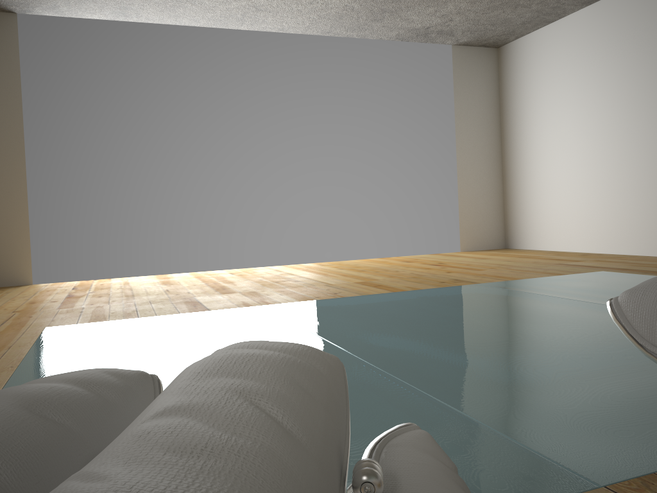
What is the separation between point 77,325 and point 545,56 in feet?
18.0

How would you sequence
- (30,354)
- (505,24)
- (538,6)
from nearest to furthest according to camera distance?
(30,354), (538,6), (505,24)

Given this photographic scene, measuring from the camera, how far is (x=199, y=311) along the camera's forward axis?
315 cm

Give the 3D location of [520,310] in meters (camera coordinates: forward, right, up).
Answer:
(2.70, 0.91, -0.38)

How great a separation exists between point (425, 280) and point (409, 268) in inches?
38.5

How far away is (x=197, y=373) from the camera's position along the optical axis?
0.34 m

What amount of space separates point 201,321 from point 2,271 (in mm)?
3225

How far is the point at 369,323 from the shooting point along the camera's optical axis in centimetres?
255

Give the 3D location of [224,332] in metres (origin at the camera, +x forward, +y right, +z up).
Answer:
(2.50, -0.46, -0.45)

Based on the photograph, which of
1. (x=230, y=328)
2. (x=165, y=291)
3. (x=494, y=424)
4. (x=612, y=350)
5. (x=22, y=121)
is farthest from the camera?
(x=22, y=121)

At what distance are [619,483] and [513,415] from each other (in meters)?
0.36

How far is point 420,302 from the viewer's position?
309 centimetres

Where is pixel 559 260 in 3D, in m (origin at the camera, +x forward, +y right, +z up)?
(5.07, 2.06, -0.28)

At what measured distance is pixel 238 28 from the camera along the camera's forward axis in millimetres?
5796

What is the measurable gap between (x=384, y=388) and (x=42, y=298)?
3.35 metres

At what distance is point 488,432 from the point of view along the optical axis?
1232 mm

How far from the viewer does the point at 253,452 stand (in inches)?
9.6

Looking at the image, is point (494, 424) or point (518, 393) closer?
point (494, 424)

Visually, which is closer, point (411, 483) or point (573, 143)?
point (411, 483)

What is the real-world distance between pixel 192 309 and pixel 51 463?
295cm

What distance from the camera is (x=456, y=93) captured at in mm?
6740

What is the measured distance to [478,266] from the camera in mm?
4892

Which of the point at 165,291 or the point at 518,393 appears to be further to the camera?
the point at 165,291
